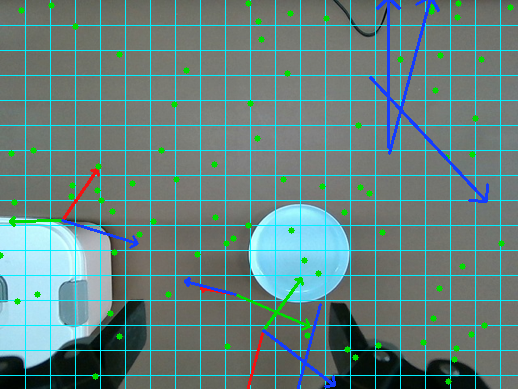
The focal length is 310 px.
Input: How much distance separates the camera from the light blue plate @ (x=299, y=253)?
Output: I'd estimate 590 mm.
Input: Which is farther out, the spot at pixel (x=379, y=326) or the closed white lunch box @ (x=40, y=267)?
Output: The spot at pixel (x=379, y=326) sits farther back.
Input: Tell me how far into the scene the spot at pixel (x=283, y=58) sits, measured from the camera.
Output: It's 569 mm away.
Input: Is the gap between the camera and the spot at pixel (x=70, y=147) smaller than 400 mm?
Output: No
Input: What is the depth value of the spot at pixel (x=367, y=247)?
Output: Close to 592 mm.
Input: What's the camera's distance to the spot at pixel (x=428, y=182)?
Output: Close to 580 mm.
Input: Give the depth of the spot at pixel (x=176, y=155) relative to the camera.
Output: About 586 mm from the camera.
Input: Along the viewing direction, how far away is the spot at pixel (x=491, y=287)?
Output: I'd say 592 mm.
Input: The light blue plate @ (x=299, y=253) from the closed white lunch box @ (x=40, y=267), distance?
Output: Close to 415 mm.
